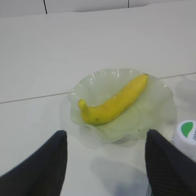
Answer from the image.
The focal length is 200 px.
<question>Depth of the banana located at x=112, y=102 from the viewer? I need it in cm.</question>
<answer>42.4 cm</answer>
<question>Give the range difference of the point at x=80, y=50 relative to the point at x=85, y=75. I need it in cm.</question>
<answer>10.7 cm</answer>
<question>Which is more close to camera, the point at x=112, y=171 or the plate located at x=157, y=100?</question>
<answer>the point at x=112, y=171</answer>
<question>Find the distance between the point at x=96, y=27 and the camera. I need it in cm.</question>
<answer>81.3 cm</answer>
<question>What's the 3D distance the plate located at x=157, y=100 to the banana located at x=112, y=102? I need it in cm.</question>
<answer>10.0 cm</answer>
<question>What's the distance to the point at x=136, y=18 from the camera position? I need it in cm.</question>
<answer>86.6 cm</answer>
